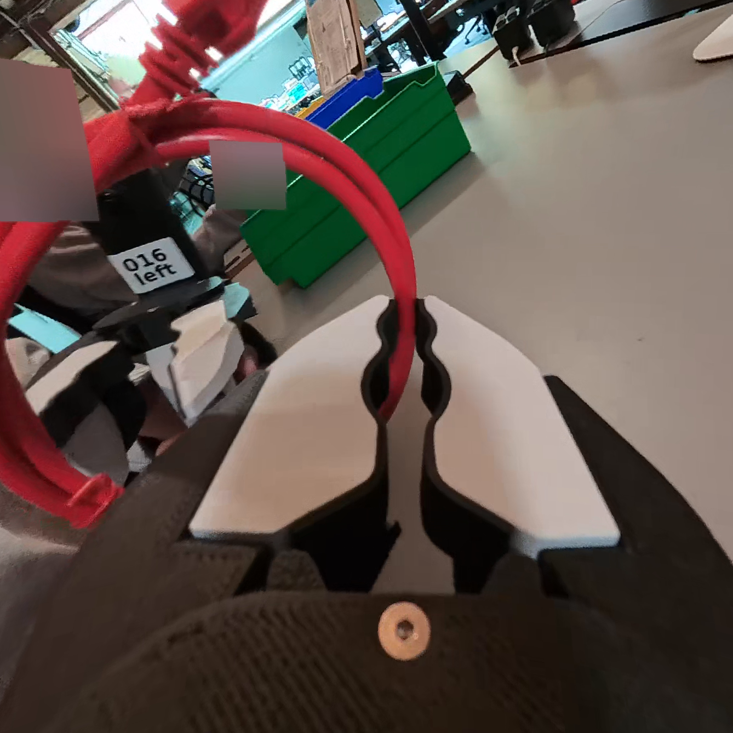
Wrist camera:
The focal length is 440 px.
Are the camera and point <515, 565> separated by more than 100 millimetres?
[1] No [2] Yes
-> 1
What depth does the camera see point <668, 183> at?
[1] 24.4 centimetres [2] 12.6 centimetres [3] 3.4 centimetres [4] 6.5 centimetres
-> 1
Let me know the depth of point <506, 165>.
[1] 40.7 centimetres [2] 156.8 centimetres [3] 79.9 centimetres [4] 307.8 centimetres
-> 1
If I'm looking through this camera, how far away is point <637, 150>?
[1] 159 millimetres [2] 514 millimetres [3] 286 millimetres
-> 3
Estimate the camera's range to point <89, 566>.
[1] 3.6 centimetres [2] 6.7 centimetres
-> 2
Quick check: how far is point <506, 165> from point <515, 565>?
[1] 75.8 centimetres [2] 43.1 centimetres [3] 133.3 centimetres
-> 2
